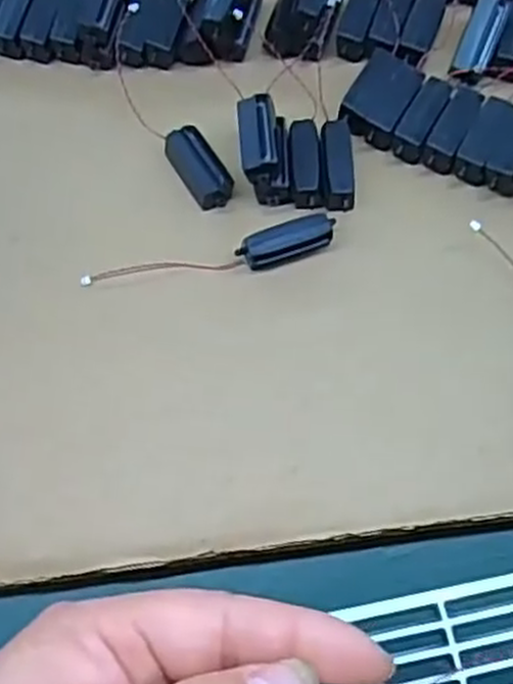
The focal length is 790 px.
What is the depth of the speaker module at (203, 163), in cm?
26.1
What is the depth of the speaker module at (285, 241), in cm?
24.7
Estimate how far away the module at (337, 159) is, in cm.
25.5
